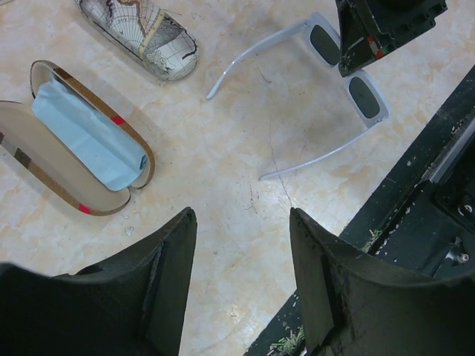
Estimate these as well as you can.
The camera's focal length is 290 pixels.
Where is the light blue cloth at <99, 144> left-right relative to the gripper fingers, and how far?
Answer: left: 147 mm
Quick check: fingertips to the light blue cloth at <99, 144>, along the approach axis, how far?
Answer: 134 mm
